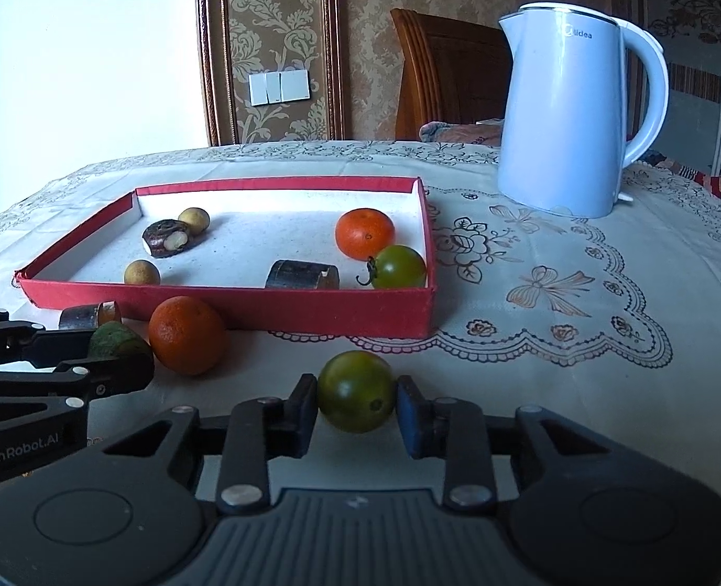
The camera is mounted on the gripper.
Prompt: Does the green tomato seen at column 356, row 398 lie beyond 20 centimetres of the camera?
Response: no

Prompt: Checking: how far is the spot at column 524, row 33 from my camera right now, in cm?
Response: about 32.7 centimetres

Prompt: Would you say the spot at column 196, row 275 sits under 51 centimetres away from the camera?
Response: yes

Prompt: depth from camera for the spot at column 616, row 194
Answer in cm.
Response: about 38.2 centimetres

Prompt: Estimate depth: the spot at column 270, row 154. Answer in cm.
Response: about 61.3 centimetres

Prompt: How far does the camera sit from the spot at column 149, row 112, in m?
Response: about 0.856 metres

